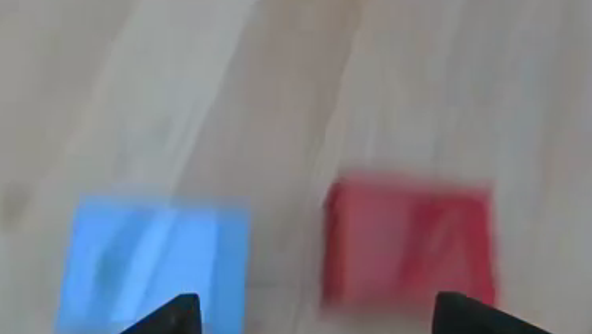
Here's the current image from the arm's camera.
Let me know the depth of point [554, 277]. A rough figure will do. Point [554, 277] appears at a camera distance of 21 cm.
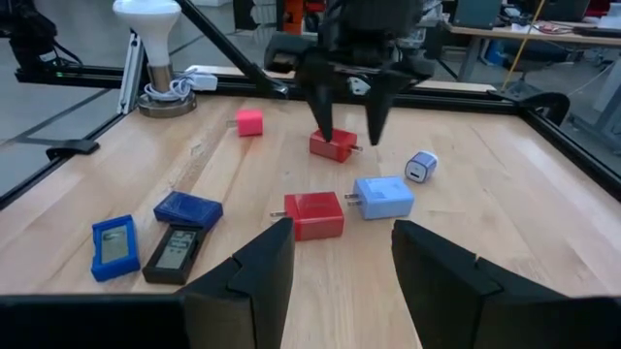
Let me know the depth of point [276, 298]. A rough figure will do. Point [276, 298] appears at a camera distance of 8 cm.
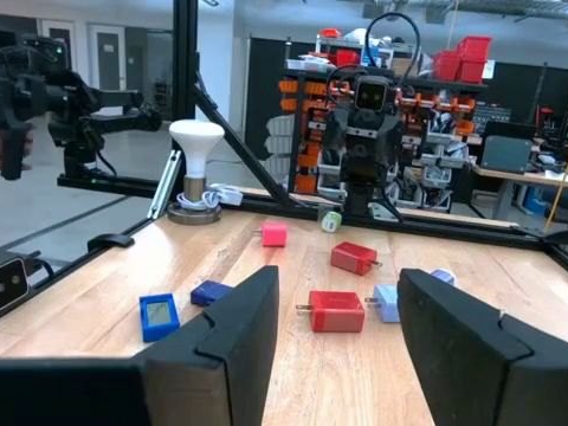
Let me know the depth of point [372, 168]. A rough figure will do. Point [372, 168] appears at a camera distance of 71 cm.
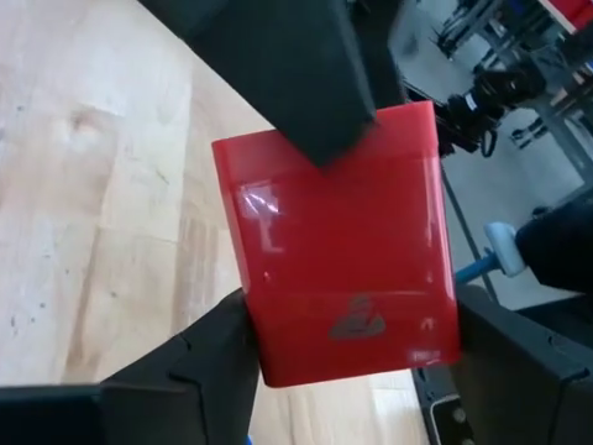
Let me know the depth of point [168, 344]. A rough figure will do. Point [168, 344] appears at a camera distance of 7 cm.
